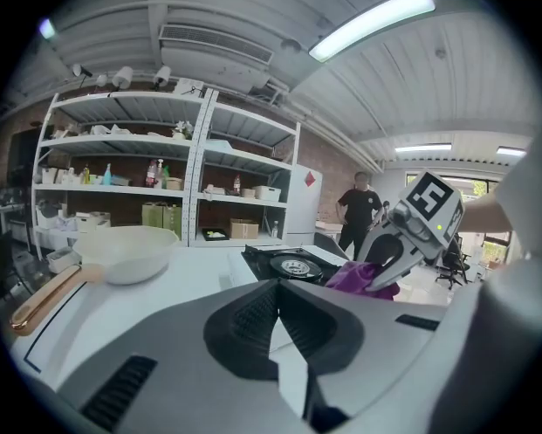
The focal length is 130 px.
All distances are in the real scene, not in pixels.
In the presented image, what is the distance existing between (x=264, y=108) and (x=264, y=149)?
0.741 metres

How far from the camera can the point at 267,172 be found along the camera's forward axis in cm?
182.5

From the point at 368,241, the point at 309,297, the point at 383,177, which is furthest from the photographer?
the point at 383,177

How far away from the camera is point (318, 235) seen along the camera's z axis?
1.159m

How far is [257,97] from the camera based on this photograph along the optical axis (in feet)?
5.171

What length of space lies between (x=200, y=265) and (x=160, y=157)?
162.9 centimetres

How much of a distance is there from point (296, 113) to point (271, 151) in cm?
75.9

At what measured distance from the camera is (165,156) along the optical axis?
1.260 m

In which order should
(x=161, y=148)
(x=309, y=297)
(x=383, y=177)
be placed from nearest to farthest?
(x=309, y=297) → (x=161, y=148) → (x=383, y=177)

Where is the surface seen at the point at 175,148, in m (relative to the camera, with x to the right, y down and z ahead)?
(-0.860, -0.621, 0.966)

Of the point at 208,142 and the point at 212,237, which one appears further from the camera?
the point at 212,237

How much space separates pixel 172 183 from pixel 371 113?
2.997 metres

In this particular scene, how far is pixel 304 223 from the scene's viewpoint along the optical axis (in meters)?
1.696

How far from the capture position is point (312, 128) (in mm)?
2082

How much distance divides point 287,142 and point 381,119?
196.4 centimetres

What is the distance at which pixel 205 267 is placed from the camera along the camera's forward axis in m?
0.389

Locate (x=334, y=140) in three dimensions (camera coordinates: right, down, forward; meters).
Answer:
(1.337, -1.631, 2.388)

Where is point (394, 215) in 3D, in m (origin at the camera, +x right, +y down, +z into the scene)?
(0.191, -0.003, 0.160)

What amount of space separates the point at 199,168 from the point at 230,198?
1.244ft

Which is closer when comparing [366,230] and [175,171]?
[175,171]

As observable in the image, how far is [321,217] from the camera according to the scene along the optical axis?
279.9 centimetres

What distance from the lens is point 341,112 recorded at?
1939 mm
